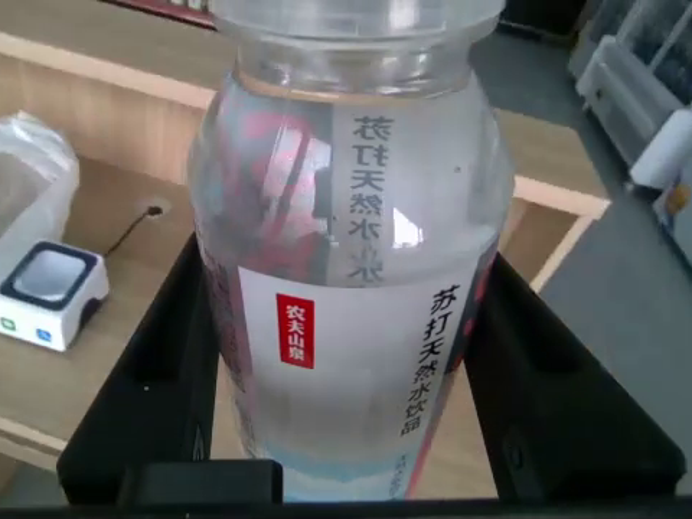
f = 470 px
Q1. Using the usual image convention with the origin at the top-left corner, which has a smaller row index: the small white barcode scanner at x=43, y=303 or the bottle at x=352, y=175?
A) the small white barcode scanner B) the bottle
A1. B

Q2. In a coordinate system for this image where y increases upward, would the small white barcode scanner at x=43, y=303 get a lower y value than the bottle at x=352, y=175?
A) no B) yes
A2. B

Q3. If an ultrasonic sensor beside the lens pinged both, which echo would return first: the small white barcode scanner at x=43, y=303 or the bottle at x=352, y=175?
A) the bottle B) the small white barcode scanner
A3. A

Q4. Would a hand coming straight in from the left edge of the frame pass the small white barcode scanner at x=43, y=303's horizontal position before reaching the bottle at x=352, y=175's?
A) yes B) no
A4. A

Q5. If the camera were pointing due north, would the bottle at x=352, y=175 be east or west of the small white barcode scanner at x=43, y=303?
A) east B) west
A5. A

